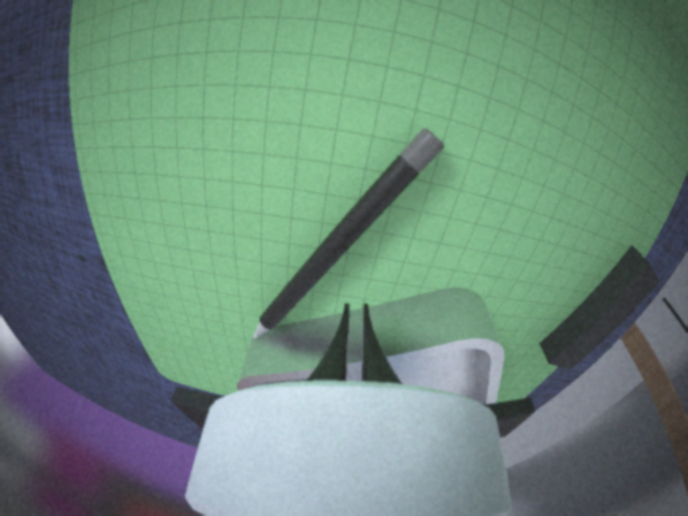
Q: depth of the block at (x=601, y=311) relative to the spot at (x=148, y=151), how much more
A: 28 mm
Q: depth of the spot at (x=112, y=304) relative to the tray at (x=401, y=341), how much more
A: 43 mm
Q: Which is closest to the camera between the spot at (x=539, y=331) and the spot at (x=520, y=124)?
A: the spot at (x=520, y=124)
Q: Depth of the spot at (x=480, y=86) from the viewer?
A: 86 mm
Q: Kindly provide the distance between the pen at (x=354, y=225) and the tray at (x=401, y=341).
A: 59 mm
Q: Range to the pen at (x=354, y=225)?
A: 113 mm
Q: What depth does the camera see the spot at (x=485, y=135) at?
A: 97 mm
